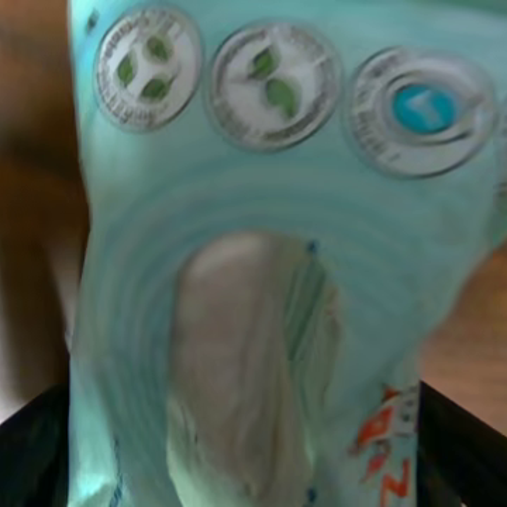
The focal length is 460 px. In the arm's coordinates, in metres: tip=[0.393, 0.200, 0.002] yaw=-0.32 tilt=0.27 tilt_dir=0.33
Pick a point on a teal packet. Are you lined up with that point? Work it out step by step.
Teal packet: at (361, 127)
Going straight down, the gripper lands at: (208, 393)
Gap right in the image ≈ 0.023 m
Gap up in the image ≈ 0.058 m
Image right, in the arm's axes = (cos(yaw), sin(yaw)) = (cos(-0.32), sin(-0.32)) = (0.949, -0.315)
Image up, in the arm's axes = (-sin(yaw), cos(yaw)) = (0.315, 0.949)
Move = gap right · image right + gap up · image up = 0.023 · (0.949, -0.315) + 0.058 · (0.315, 0.949) = (0.040, 0.048) m
Goal = tip + move = (0.393, 0.200) + (0.040, 0.048) = (0.433, 0.248) m
Length of the move = √(0.040² + 0.048²) = 0.062 m
Lined up (within 0.02 m)? 0.062 ≥ 0.02, so no
